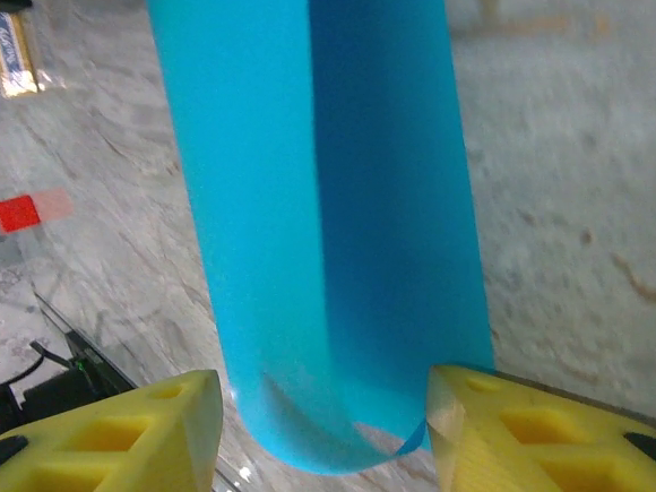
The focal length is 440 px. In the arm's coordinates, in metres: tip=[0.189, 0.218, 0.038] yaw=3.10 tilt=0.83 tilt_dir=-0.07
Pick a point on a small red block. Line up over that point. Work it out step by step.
Small red block: at (15, 214)
Spot straight below the gripper: (380, 348)
Error right in the image ≈ -0.420 m
Error up in the image ≈ -0.085 m (as if seen from straight overhead; perspective puts the point's pixel above the landing spot)
Image right, in the arm's axes = (cos(yaw), sin(yaw)) = (cos(3.10), sin(3.10)) = (-0.999, 0.042)
Image up, in the arm's axes = (-sin(yaw), cos(yaw)) = (-0.042, -0.999)
Move = error right * image right + error up * image up = -0.420 * (-0.999, 0.042) + (-0.085) * (-0.042, -0.999) = (0.423, 0.067) m
New position = tip + move = (0.189, 0.218) + (0.423, 0.067) = (0.612, 0.285) m
Length of the move = sqrt(0.423^2 + 0.067^2) = 0.428 m
Lined up to begin with (within 0.02 m)? 0.428 >= 0.02, so no
